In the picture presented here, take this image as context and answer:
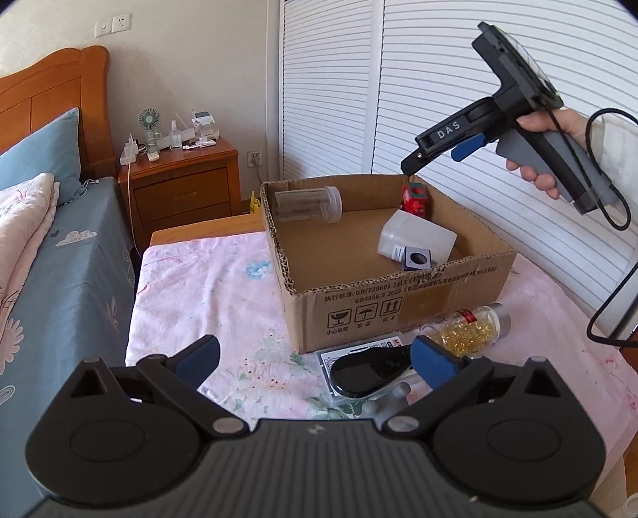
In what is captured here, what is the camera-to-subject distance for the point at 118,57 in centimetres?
83.7

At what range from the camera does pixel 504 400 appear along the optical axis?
0.197 feet

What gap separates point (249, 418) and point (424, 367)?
159 millimetres

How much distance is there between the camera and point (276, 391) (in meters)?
0.232

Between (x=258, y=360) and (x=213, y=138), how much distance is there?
3.985 feet

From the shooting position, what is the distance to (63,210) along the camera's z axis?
709 millimetres

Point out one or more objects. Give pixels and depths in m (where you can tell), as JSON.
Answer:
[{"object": "red-and-green toy", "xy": [416, 198], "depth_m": 0.407}, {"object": "clear plastic jar", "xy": [308, 203]}, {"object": "small dark cube", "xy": [416, 258], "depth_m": 0.293}, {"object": "open cardboard box", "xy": [398, 315], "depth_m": 0.267}, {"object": "white plastic container", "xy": [418, 238], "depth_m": 0.321}]

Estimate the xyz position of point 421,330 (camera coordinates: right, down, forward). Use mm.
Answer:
(103, 63, 276)

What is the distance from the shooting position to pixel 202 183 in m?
1.052

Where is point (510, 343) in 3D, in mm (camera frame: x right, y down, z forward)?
(212, 84, 269)

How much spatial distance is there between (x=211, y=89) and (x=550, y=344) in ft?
5.023

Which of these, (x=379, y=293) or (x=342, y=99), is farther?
(x=342, y=99)

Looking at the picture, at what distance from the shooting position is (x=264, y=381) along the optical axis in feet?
0.795

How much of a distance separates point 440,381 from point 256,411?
0.547 ft

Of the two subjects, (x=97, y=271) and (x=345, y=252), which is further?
(x=97, y=271)

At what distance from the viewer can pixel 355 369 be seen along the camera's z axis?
22.9 cm

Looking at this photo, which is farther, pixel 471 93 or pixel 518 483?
pixel 471 93

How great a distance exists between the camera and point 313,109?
1105 millimetres
